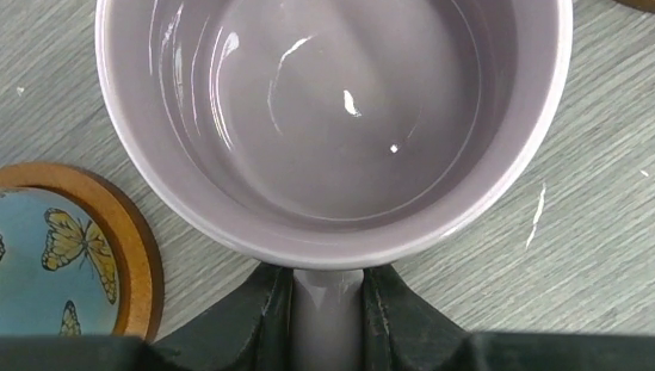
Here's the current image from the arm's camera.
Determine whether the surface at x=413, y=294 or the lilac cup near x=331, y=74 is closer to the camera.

In this photo, of the surface at x=413, y=294 and the lilac cup near x=331, y=74, the one closer to the camera is the surface at x=413, y=294.

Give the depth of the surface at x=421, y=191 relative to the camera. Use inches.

The range from the camera to the surface at x=421, y=191 is 5in.

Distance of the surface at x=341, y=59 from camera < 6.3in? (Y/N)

Y

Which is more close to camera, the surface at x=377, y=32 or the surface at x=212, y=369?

In this photo, of the surface at x=377, y=32 and the surface at x=212, y=369, the one closer to the camera is the surface at x=212, y=369.

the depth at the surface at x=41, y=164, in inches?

The z-distance from the camera to the surface at x=41, y=164 is 9in.

